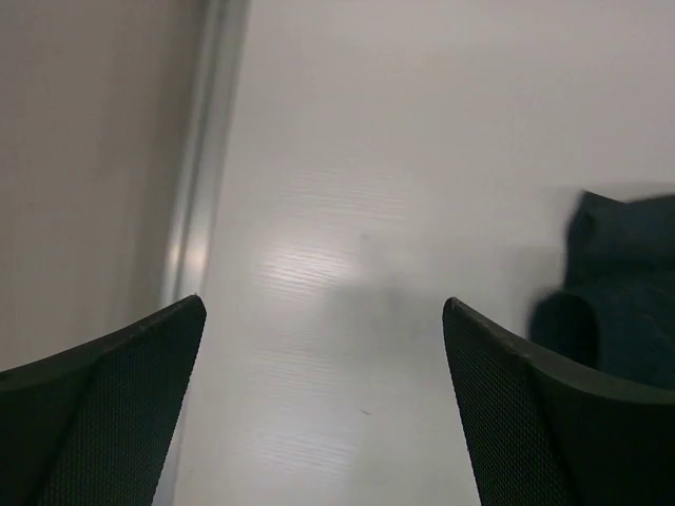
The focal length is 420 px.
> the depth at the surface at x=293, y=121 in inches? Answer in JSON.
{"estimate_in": 16.6}
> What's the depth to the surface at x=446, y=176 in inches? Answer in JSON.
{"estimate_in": 15.9}
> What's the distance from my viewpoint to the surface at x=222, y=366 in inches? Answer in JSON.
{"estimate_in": 16.2}
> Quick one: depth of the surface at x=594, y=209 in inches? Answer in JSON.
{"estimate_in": 14.7}
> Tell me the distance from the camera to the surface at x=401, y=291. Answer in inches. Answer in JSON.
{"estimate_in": 15.9}
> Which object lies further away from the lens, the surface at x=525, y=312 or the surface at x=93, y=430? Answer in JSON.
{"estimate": "surface at x=525, y=312"}
